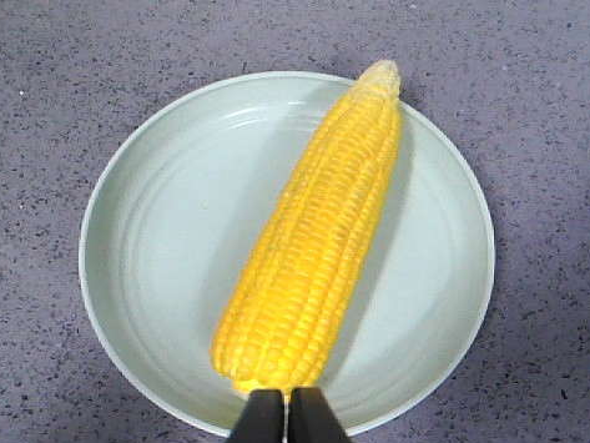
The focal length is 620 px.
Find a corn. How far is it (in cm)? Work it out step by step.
Position in the image: (286, 306)
Edge pixels: (276, 209), (367, 247)
Size in the image = √((367 − 276)² + (247 − 209)²) = 99 px
True size ≈ 4.4 cm
Distance = focal length × true size ÷ size in the image = 620 × 4.4 ÷ 99 = 27.6 cm
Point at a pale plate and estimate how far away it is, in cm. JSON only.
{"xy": [181, 202], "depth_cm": 32.2}
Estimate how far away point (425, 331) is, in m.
0.293
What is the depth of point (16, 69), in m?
0.368
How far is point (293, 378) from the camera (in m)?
0.253
